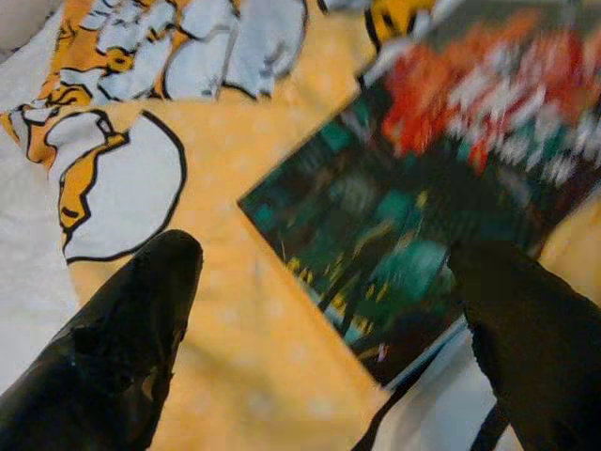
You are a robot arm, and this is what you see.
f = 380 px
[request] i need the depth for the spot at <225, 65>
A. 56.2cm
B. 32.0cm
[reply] B. 32.0cm
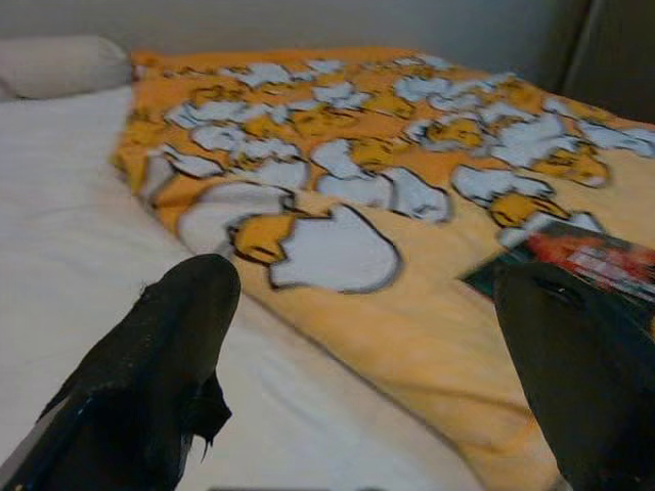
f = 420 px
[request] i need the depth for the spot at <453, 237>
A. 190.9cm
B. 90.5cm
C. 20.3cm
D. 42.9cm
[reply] D. 42.9cm
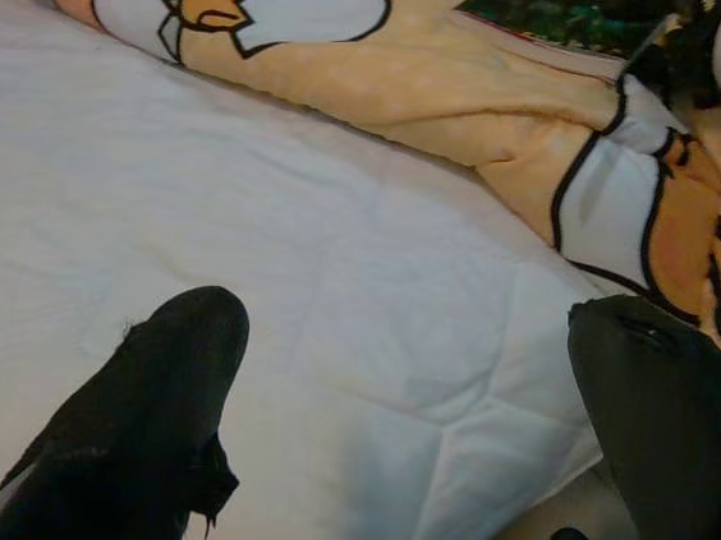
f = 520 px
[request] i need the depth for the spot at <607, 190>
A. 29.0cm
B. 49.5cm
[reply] A. 29.0cm
